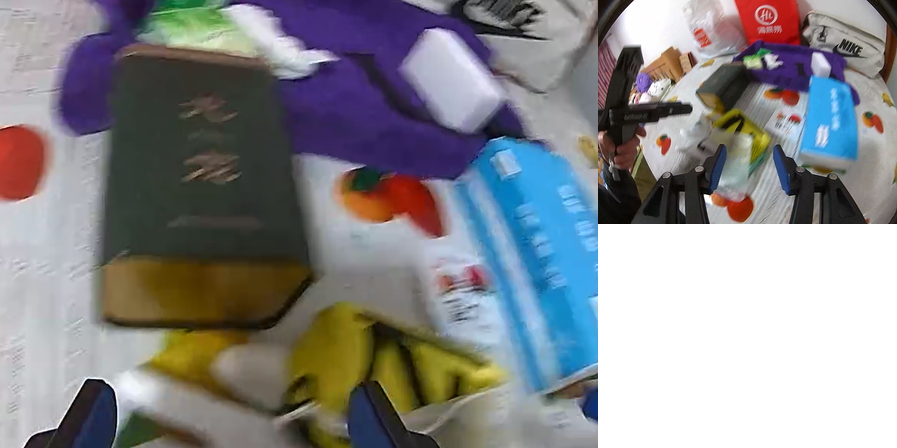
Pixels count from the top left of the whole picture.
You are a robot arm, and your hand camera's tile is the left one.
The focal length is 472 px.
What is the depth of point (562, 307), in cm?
21.3
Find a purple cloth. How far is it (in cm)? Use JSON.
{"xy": [339, 74], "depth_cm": 33.1}
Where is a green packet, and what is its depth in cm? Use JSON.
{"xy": [190, 10], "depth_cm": 27.5}
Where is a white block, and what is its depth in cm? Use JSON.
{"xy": [451, 82], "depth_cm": 31.7}
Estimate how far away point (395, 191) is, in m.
0.287
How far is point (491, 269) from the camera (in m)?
0.270
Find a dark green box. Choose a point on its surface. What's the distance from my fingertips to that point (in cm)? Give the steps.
Where the fingertips would meet: pixel (231, 392), depth ~ 13.1 cm
Dark green box: pixel (198, 190), depth ~ 16.6 cm
Ahead = object depth - fingertip depth = 16.6 - 13.1 = 3.5 cm
Right of the fingertips ~ -1.2 cm
Down from the fingertips ~ -6.3 cm
Distance = sqrt(ahead**2 + right**2 + down**2) = sqrt(3.5**2 + (-1.2)**2 + (-6.3)**2) = 7.3 cm
